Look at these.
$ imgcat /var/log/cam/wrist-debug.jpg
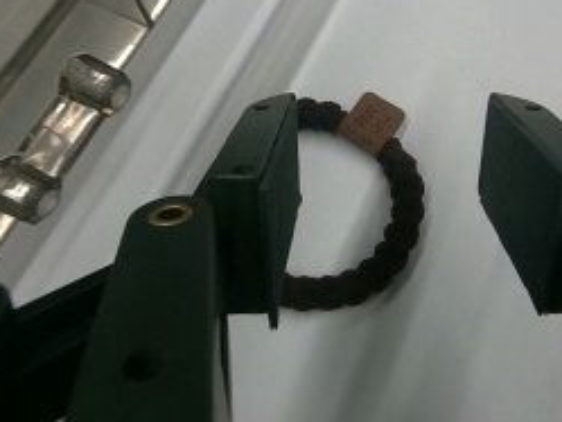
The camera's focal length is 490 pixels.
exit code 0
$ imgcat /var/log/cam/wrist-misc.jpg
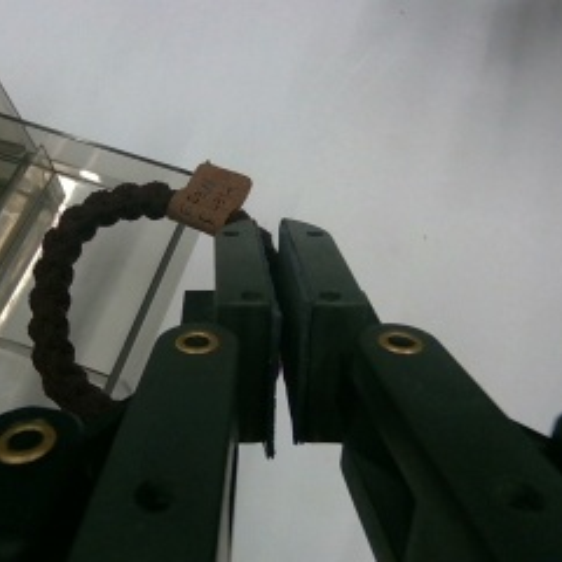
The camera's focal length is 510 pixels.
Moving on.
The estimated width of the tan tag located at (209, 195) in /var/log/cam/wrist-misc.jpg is 0.011 m.
